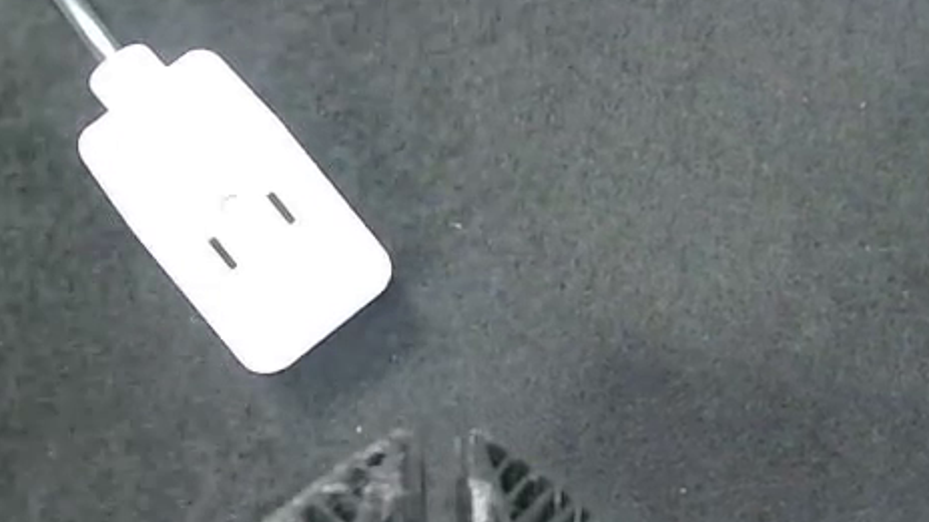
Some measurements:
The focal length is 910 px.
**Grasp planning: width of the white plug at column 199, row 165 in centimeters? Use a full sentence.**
The white plug at column 199, row 165 is roughly 3.0 cm across.

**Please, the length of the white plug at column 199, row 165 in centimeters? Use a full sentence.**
Based on the photo, the length of the white plug at column 199, row 165 is estimated at 5.8 cm.

